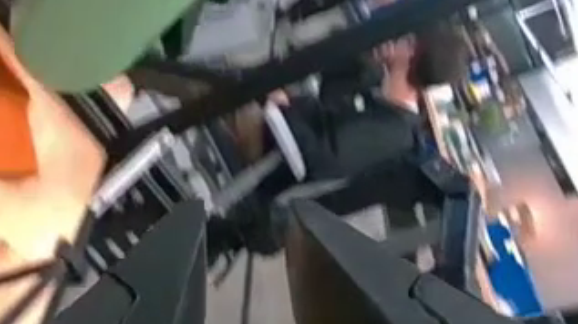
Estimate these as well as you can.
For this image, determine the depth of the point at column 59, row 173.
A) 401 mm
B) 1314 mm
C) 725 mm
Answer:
C) 725 mm
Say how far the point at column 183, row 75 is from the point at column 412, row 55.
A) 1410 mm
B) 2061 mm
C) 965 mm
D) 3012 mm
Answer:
A) 1410 mm
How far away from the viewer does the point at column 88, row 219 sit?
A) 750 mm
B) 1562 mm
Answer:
A) 750 mm
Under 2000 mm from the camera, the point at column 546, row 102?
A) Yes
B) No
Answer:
B) No
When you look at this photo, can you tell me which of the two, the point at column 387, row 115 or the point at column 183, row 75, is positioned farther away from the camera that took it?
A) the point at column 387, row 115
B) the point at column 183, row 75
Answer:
A) the point at column 387, row 115
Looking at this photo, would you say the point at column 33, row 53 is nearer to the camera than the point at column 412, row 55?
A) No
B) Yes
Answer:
B) Yes
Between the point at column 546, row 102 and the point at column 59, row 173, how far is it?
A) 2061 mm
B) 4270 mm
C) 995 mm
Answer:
B) 4270 mm
